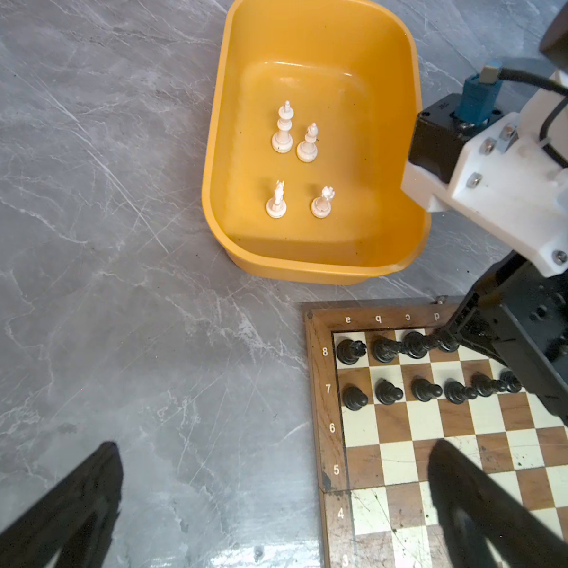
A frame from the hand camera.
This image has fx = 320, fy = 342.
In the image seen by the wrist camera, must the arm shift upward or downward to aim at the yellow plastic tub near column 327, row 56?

Up

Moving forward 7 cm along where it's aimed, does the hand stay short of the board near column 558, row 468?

Yes

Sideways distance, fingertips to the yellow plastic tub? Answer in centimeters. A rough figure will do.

Right: 6 cm

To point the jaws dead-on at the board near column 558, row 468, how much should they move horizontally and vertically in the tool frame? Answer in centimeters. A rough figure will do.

Right: 22 cm; down: 14 cm

